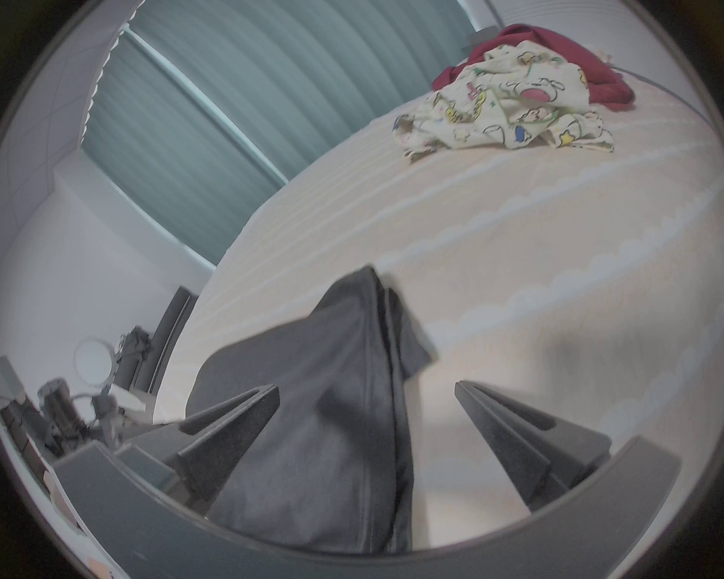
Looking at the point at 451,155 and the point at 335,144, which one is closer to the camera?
the point at 451,155

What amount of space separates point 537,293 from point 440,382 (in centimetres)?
7.4

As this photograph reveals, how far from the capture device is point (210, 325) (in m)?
0.417

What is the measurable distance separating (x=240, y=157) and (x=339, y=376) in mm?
1795

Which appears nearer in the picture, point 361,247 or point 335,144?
point 361,247

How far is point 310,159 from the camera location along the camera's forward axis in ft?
4.169

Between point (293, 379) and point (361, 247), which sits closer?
point (293, 379)

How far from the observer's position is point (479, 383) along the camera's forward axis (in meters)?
0.084

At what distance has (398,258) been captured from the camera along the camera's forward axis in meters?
0.165

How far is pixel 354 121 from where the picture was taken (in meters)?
1.066

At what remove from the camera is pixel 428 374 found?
0.101 meters

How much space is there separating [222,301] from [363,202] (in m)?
0.447

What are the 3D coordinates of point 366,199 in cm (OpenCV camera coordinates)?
(0.8, -13.2, 27.0)

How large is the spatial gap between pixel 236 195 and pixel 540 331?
2011mm

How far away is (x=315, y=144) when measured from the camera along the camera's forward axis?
1189 millimetres

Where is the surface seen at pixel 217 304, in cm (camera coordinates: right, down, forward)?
(-40.8, 4.0, 47.9)

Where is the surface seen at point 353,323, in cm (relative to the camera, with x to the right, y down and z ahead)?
(-0.5, 2.1, 12.4)

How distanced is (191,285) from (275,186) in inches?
59.92

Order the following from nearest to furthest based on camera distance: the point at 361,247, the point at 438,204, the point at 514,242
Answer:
the point at 514,242 → the point at 438,204 → the point at 361,247

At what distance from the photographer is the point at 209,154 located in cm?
112.3

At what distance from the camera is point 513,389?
0.072 m

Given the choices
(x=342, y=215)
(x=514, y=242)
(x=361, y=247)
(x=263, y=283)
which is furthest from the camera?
(x=263, y=283)

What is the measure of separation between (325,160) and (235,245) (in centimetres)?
62.2
